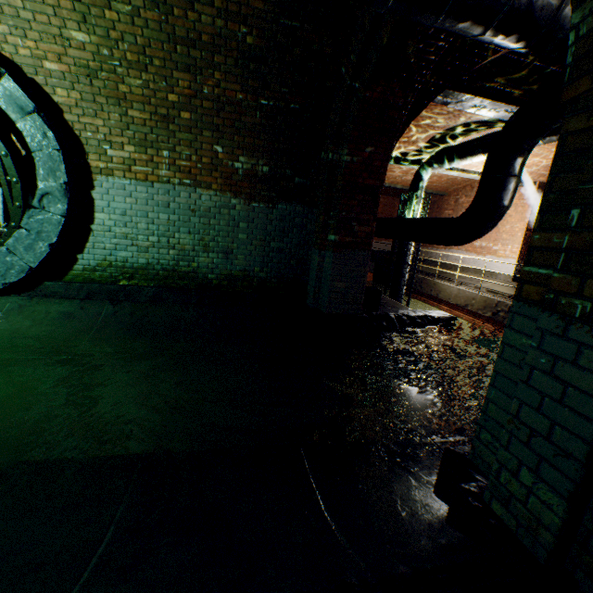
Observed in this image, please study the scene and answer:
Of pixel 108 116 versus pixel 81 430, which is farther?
pixel 108 116

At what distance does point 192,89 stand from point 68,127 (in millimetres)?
1811

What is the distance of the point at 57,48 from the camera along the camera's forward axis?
3.71 m

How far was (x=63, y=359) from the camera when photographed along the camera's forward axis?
3.57 m

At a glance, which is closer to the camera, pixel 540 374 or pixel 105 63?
pixel 540 374

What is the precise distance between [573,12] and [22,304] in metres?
6.28

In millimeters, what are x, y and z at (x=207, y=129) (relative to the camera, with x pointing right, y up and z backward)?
(-1344, 2514, -4457)

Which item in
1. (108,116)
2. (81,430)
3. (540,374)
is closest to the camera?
(540,374)

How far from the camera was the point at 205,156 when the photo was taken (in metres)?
4.59

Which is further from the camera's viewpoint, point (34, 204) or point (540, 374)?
point (34, 204)

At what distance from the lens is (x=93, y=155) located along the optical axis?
14.1 feet

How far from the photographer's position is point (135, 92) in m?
4.09

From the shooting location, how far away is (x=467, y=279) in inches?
544

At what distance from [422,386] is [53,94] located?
6343mm

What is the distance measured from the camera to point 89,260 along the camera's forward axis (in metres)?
4.67

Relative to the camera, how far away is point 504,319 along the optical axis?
10125mm

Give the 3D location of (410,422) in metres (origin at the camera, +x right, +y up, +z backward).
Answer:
(1.24, -1.38, -3.23)

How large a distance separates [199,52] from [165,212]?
220cm

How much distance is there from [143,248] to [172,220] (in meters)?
0.66

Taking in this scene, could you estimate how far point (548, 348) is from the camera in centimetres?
136

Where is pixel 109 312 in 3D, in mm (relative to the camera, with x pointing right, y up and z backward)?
(-2858, -248, -4539)

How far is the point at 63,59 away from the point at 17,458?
4593mm

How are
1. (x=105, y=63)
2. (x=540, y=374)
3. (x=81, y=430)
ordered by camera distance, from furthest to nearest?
1. (x=105, y=63)
2. (x=81, y=430)
3. (x=540, y=374)
